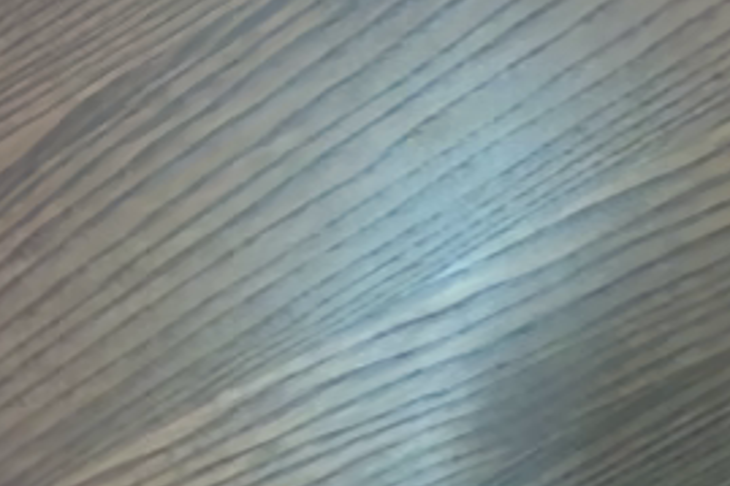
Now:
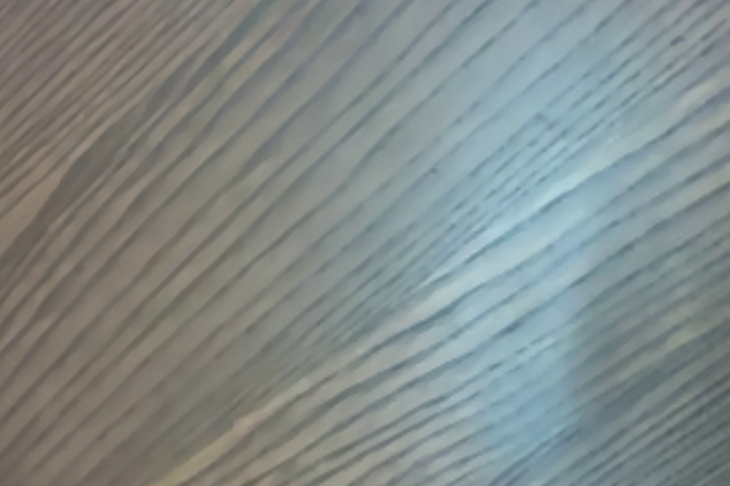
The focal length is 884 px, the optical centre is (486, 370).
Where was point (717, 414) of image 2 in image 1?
[713, 436]
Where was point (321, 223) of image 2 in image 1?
[342, 201]
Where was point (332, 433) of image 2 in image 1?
[322, 416]
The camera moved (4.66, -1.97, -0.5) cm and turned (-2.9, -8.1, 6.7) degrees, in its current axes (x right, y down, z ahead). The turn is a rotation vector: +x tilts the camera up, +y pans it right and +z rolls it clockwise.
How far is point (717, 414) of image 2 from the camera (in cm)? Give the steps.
In image 1: (713, 436)
Lens distortion: small
Corrected for the turn = (713, 436) rotated by (2.9, 8.1, -6.7) degrees = (855, 358)
Shift in x = 855 - 717 = 138 px
Pixels from centre = 855 - 486 = 369 px
Depth = (focal length · move right - pixels from centre · move ahead) / shift = (884 · 4.66 - 369 · (-0.5)) / 138 = (4119.44 - (-184.5)) / 138 = 4303.94 / 138 = 31.2 cm
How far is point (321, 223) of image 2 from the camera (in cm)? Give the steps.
In image 1: (342, 201)
Lens distortion: small
Corrected for the turn = (342, 201) rotated by (2.9, 8.1, -6.7) degrees = (446, 168)
Shift in x = 446 - 321 = 125 px
Pixels from centre = 446 - 486 = -40 px
Depth = (focal length · move right - pixels from centre · move ahead) / shift = (884 · 4.66 - (-40) · (-0.5)) / 125 = (4119.44 - 20) / 125 = 4099.44 / 125 = 32.8 cm
